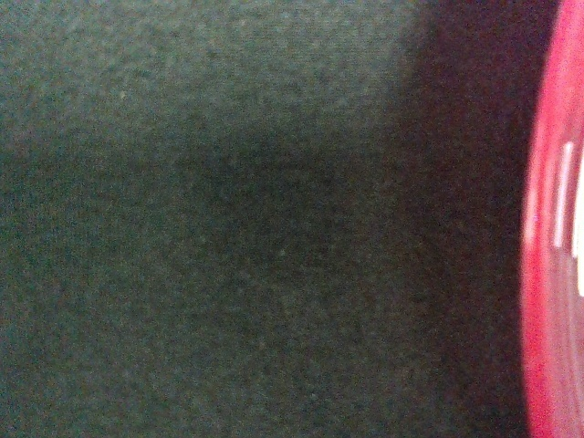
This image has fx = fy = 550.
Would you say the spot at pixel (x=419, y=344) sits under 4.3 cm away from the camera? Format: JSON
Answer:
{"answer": false}
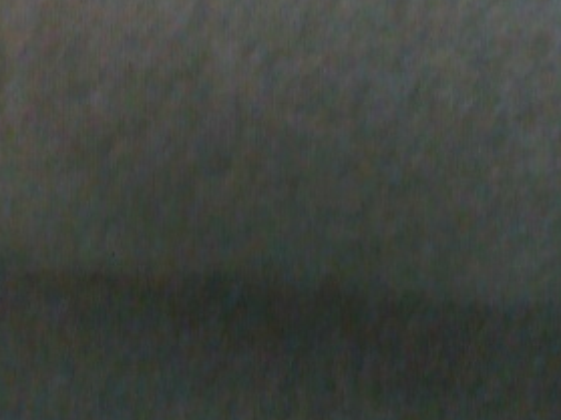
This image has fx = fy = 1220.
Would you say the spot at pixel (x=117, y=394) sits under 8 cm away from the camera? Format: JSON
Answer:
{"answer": false}
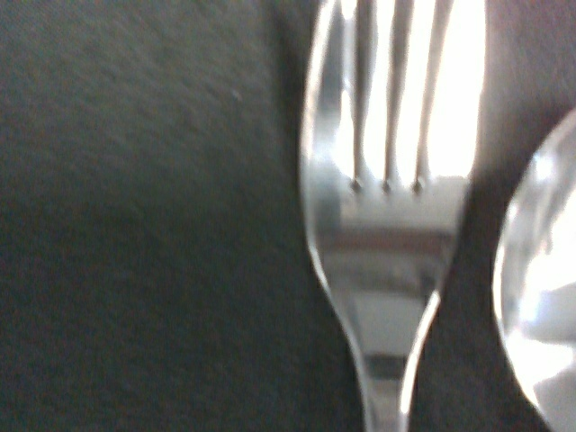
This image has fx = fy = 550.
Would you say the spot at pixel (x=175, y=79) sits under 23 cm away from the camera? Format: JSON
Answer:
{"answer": true}
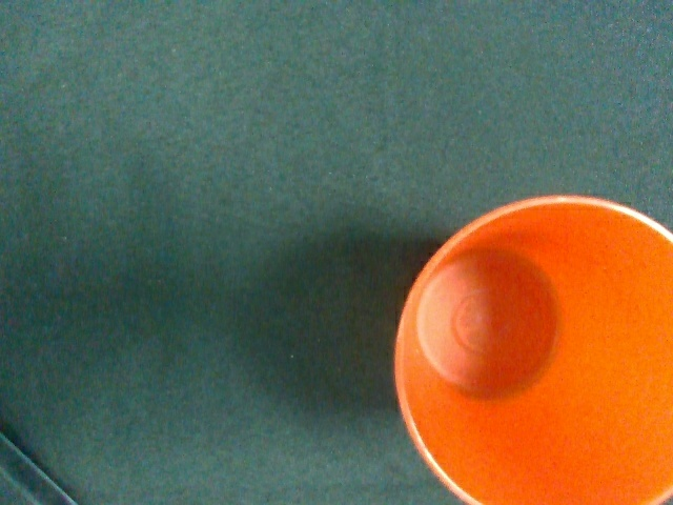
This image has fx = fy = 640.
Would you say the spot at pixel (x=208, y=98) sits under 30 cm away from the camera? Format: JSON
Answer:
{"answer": true}
